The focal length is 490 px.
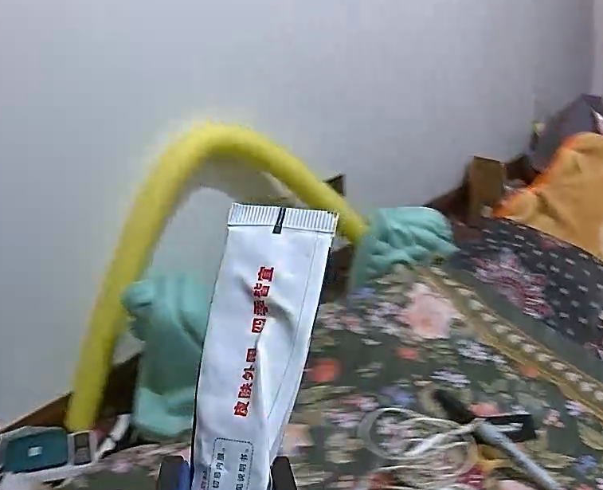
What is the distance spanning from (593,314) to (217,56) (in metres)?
0.782

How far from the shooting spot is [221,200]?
1.040 meters

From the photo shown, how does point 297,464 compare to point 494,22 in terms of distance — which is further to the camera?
point 494,22

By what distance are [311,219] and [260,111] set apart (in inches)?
37.54

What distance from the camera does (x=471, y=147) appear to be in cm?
165.5

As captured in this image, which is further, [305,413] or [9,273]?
[9,273]

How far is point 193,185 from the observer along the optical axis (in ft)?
3.182

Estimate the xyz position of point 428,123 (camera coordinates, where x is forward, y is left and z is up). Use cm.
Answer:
(144.3, -39.2, 38.0)

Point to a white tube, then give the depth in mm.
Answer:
(264, 368), 109 mm

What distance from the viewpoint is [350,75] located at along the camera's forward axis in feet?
3.811

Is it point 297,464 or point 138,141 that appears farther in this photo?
point 138,141

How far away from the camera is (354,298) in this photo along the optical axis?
0.489 metres

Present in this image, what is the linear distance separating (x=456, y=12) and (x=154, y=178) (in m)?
1.065

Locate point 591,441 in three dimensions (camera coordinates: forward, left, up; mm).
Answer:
(358, -266, -153)

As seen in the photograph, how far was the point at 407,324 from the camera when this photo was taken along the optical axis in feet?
1.557

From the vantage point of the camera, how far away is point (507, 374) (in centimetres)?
42.7

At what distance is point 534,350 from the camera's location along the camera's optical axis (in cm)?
45.3

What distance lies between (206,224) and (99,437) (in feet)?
1.650
